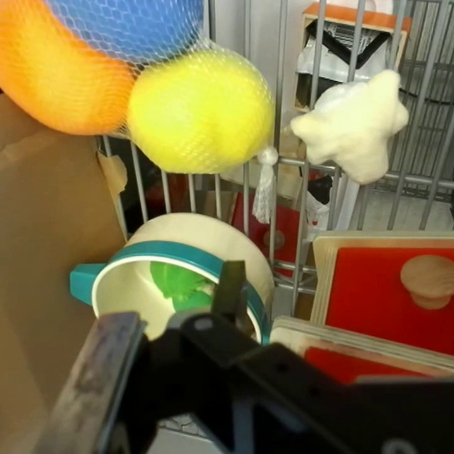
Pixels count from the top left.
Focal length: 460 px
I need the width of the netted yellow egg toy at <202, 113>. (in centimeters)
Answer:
7.9 centimeters.
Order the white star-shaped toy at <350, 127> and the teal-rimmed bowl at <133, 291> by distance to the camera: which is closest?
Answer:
The white star-shaped toy.
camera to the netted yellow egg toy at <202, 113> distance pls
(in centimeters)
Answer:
23.3 centimeters.
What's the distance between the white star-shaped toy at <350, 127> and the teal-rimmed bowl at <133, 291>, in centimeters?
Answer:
22.3 centimeters.
